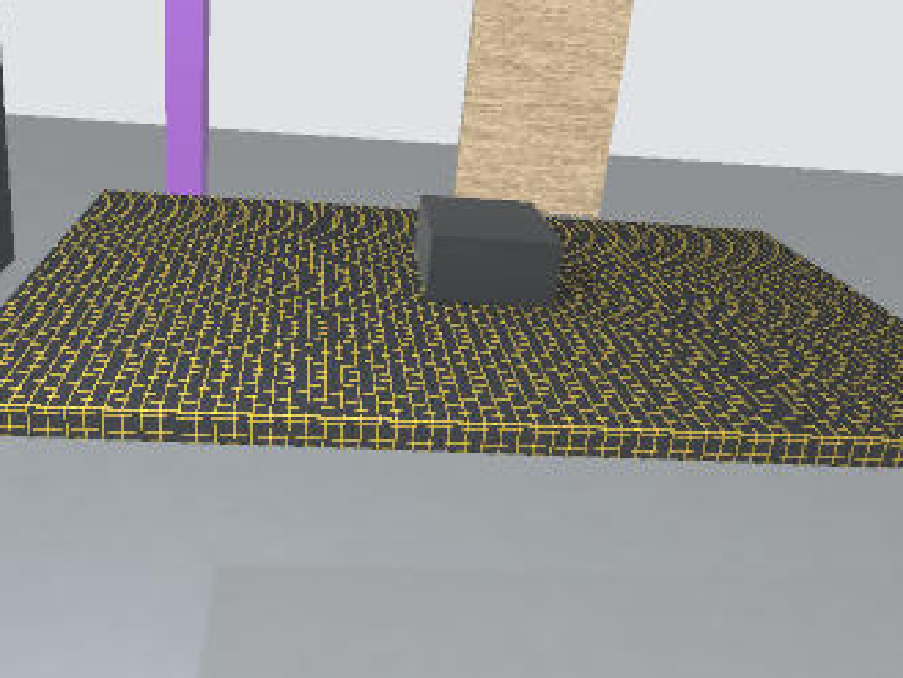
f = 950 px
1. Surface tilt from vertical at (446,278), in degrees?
0
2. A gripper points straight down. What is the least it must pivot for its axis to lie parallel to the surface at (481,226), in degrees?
89
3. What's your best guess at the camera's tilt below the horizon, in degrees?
22
